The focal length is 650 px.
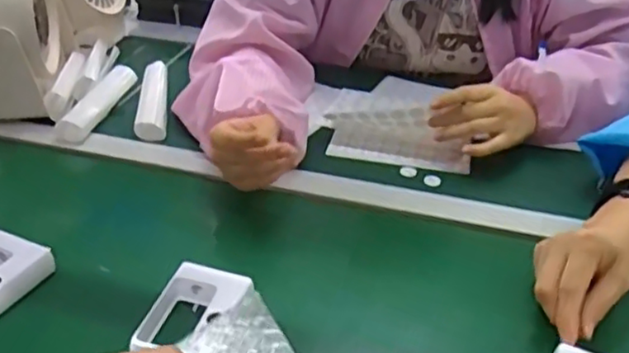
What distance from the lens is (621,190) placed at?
605 millimetres

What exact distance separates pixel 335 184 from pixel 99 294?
0.850 feet

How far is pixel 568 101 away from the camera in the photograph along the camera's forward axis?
73.2 centimetres

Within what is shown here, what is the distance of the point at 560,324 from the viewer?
493 millimetres

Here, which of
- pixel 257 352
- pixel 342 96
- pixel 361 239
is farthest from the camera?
pixel 361 239

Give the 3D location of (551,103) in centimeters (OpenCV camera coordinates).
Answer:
(27.0, -8.3, 73.5)

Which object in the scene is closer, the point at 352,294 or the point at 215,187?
the point at 215,187

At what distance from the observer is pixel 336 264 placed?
966 mm

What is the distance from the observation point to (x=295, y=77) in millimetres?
848

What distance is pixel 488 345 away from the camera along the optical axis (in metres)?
0.934

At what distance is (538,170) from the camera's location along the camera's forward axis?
718mm

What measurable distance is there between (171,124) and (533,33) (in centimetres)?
49.7

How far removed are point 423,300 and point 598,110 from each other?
0.381 m

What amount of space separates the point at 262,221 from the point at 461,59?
0.369 metres

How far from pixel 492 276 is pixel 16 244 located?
644 mm

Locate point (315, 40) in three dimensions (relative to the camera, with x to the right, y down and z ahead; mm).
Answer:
(2, -191, 903)

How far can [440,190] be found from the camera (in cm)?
70.0

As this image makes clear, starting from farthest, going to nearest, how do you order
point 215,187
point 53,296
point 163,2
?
point 163,2 > point 215,187 > point 53,296

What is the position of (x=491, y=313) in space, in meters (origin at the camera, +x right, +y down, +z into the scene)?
(0.257, 0.200, 0.939)

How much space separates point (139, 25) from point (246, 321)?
75.8cm

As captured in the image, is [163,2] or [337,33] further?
[163,2]

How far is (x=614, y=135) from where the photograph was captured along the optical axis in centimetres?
66.6
